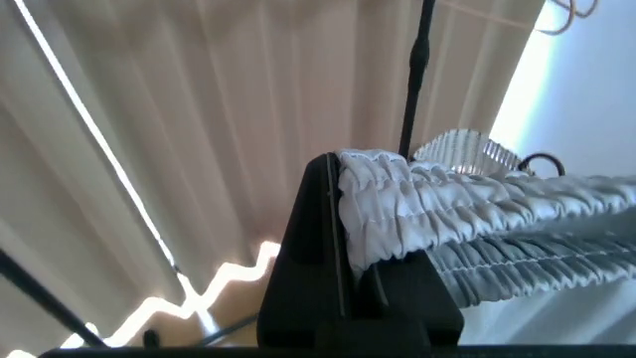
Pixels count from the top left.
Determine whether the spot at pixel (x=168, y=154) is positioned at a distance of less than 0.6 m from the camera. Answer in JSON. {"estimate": false}
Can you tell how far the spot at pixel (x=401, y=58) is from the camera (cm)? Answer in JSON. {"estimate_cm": 89.5}
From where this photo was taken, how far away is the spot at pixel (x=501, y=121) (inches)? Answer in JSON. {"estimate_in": 52.4}
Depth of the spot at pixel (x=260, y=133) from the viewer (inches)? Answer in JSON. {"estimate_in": 32.1}
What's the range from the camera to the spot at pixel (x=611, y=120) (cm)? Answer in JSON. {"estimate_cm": 103.8}
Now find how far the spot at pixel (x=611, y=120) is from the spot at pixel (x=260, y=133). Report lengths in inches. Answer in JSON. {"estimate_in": 44.6}
